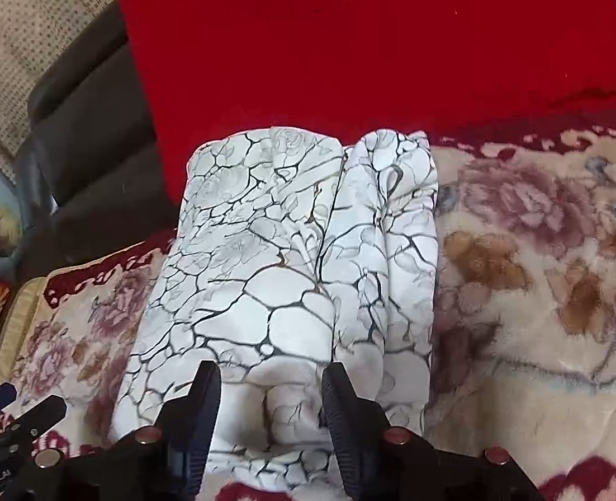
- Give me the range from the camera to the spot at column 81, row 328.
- 46.3 cm
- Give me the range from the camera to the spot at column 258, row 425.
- 14.4 cm
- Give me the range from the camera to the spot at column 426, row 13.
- 37.6 cm
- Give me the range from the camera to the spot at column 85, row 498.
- 5.3 cm
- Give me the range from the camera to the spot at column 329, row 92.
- 45.5 cm
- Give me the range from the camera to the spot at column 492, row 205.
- 25.2 cm
